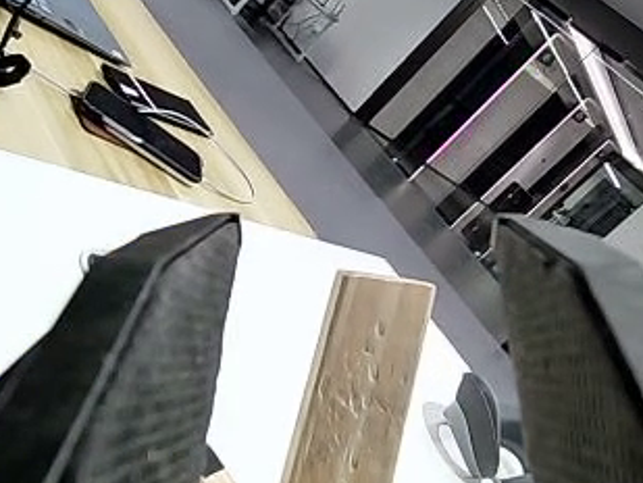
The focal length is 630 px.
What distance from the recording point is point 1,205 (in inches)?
18.35

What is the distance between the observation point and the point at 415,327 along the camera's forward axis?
0.155 m

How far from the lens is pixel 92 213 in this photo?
1.789ft

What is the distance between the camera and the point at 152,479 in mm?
71

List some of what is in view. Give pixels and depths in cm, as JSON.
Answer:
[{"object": "leg", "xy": [354, 427], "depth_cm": 13.8}]

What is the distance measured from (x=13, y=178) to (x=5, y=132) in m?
0.085

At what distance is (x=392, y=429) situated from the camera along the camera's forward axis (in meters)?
0.150

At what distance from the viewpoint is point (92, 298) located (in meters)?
0.071

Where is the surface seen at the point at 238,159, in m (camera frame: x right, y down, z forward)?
(-0.124, -0.125, 0.952)

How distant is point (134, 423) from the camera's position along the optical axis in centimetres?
6.7

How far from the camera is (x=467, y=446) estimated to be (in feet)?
2.335

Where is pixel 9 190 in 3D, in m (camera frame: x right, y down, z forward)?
(-0.228, -0.038, 0.485)
